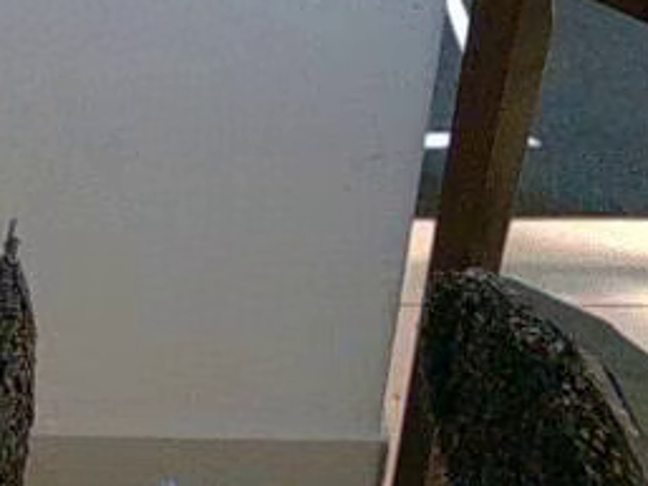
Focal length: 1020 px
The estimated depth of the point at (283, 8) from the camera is 28.0 inches.
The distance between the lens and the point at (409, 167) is 32.0 inches.
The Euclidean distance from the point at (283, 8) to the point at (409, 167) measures 6.8 inches.
